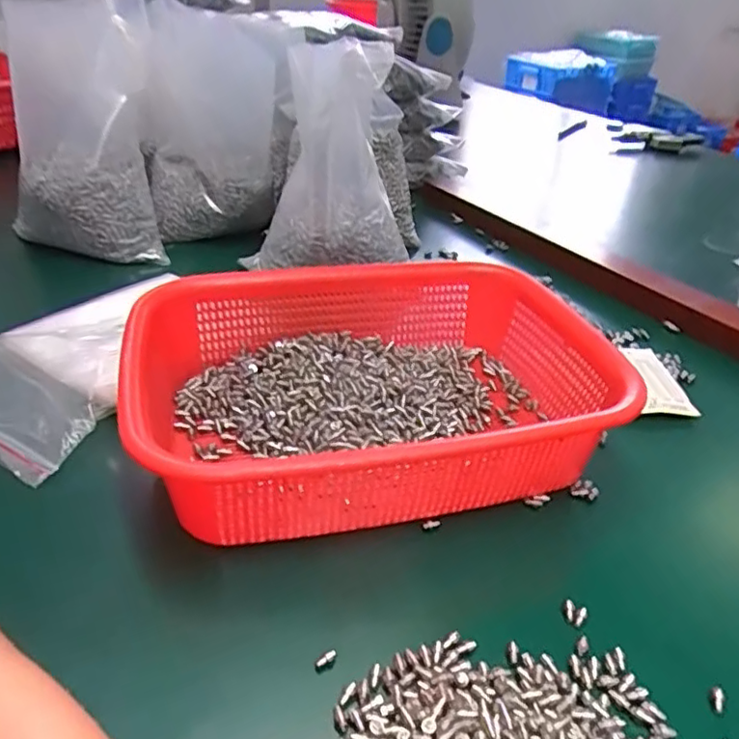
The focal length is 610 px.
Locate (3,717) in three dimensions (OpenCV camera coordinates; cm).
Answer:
(-11.5, 10.9, 19.2)

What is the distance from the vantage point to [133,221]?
608 millimetres

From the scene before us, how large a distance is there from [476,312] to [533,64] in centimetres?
224.3

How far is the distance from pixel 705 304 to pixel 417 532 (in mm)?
405

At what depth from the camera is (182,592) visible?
0.331 meters

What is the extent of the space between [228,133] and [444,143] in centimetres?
35.8

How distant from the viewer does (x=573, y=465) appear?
36.2 cm

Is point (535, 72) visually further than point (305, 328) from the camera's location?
Yes

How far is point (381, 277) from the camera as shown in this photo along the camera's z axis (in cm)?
45.9

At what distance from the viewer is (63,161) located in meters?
0.593

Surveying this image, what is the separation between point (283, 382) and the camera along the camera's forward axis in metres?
0.418

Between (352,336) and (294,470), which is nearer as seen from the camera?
(294,470)

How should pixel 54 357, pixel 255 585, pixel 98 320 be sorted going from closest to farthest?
pixel 255 585 → pixel 54 357 → pixel 98 320

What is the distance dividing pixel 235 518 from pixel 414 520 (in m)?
0.101

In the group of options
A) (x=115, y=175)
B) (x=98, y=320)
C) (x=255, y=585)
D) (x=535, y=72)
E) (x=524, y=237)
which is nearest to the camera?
(x=255, y=585)

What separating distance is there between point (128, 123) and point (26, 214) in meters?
0.151

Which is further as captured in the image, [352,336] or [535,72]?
[535,72]

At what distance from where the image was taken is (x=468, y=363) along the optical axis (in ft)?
1.564

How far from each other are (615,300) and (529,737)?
17.40 inches

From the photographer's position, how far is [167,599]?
33.0 cm

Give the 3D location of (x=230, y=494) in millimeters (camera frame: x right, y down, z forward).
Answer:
(-64, 57, 282)

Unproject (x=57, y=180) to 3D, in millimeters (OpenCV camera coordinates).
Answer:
(-297, -180, 585)

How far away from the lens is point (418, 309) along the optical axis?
0.481 m
